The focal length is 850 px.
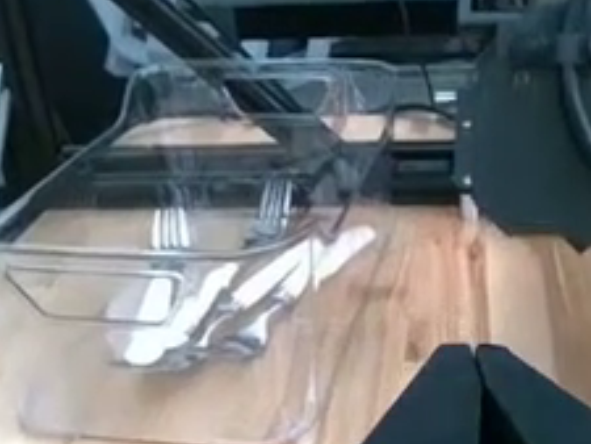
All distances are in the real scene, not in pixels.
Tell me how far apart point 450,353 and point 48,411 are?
337 millimetres

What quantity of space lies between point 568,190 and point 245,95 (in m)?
0.34

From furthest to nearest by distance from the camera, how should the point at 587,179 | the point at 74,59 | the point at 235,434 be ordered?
the point at 74,59, the point at 235,434, the point at 587,179

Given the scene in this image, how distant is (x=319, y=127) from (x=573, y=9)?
32.4cm

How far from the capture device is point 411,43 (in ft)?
3.15

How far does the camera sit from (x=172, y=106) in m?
0.58

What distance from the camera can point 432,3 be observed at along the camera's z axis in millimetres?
933

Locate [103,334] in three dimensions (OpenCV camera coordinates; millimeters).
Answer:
(-79, 47, 369)

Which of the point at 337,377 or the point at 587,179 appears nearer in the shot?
the point at 587,179

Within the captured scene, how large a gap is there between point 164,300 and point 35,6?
0.32 meters

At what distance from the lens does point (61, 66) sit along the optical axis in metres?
0.62

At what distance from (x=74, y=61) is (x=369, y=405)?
35.3 centimetres

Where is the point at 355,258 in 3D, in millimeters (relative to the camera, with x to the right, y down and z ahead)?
(39, 23, 528)

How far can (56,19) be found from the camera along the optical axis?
1.978 feet

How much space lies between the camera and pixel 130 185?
0.57 m

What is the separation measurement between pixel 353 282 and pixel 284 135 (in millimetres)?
128

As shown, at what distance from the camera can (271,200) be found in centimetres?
58.6

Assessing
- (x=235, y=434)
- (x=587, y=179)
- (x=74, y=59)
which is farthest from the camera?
(x=74, y=59)

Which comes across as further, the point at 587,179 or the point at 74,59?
the point at 74,59

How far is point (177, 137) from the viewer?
59.1cm

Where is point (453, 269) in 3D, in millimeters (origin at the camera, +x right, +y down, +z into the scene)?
(96, 28, 506)

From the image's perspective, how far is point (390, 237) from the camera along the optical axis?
1.801ft
